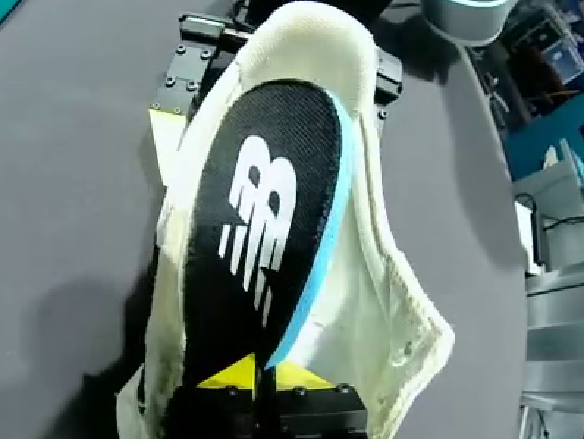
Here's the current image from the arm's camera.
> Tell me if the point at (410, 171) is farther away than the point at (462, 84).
no
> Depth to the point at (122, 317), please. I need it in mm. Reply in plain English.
The point at (122, 317) is at a depth of 140 mm.
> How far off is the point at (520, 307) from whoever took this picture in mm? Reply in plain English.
The point at (520, 307) is at a depth of 285 mm.
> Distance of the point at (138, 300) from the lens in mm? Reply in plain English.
Judging by eye, the point at (138, 300) is 147 mm from the camera.
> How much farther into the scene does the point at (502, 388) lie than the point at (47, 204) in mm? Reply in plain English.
The depth of the point at (502, 388) minus the depth of the point at (47, 204) comes out to 101 mm.
